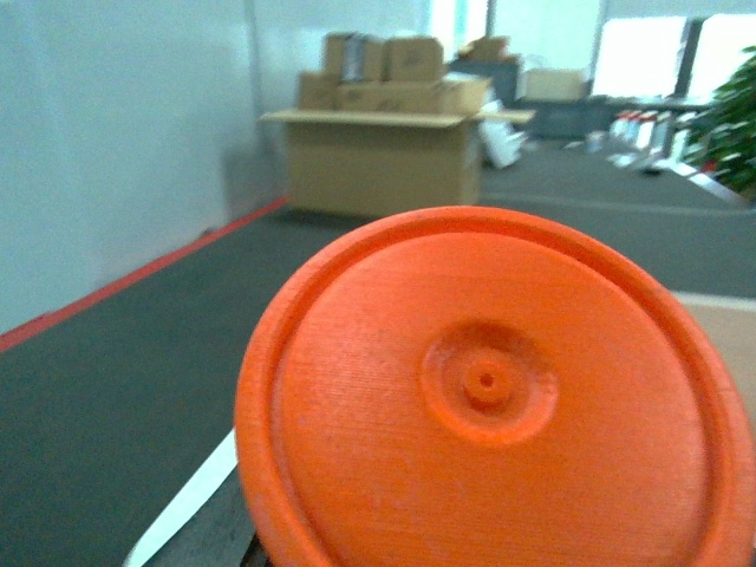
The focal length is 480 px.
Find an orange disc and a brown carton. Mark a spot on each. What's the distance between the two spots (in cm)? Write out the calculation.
Orange disc: at (474, 389), depth ≈ 7.3 cm
Brown carton: at (416, 58), depth ≈ 109.6 cm
Offset in the image plane ≈ 56.2 cm
Depth offset = 109.6 - 7.3 = 102.3 cm
Straight-line distance = √(offset in the image plane² + depth offset²) = √(56.2² + 102.3²) = 116.7 cm
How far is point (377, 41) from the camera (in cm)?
109.1
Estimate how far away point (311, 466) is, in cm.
6.8
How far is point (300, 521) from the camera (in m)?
0.063
